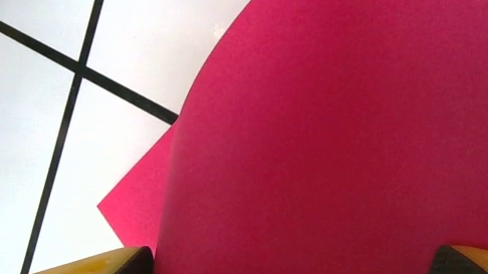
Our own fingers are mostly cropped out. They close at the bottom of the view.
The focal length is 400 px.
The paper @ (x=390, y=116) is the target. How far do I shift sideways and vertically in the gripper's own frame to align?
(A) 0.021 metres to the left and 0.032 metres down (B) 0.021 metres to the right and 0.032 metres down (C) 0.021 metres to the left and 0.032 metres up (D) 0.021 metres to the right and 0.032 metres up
(D) 0.021 metres to the right and 0.032 metres up
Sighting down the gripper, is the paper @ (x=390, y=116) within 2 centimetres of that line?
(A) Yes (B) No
(B) No
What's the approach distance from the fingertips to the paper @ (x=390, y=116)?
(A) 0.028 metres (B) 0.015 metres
(B) 0.015 metres
